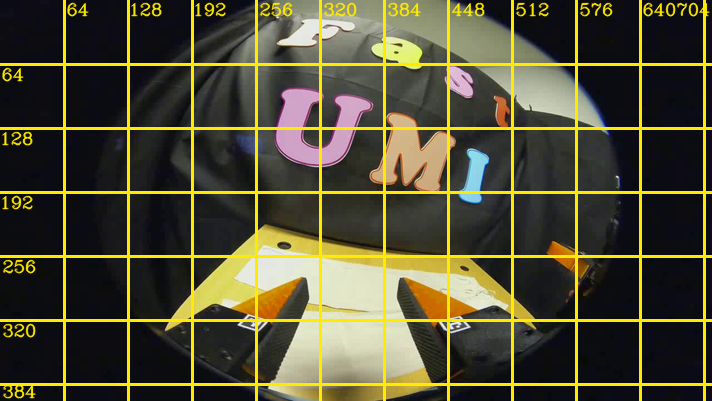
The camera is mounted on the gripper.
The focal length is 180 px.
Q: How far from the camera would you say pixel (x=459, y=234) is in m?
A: 0.785 m
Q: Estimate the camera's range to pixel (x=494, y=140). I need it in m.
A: 0.624 m
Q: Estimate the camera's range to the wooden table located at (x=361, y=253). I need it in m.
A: 0.681 m
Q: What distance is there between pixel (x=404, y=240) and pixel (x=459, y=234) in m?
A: 0.306 m
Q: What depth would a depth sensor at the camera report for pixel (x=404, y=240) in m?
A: 0.773 m
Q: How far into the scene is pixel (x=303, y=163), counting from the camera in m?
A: 0.622 m
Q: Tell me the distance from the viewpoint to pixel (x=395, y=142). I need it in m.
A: 0.615 m
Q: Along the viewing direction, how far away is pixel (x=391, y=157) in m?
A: 0.637 m
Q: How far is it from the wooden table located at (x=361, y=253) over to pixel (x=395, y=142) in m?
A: 0.502 m
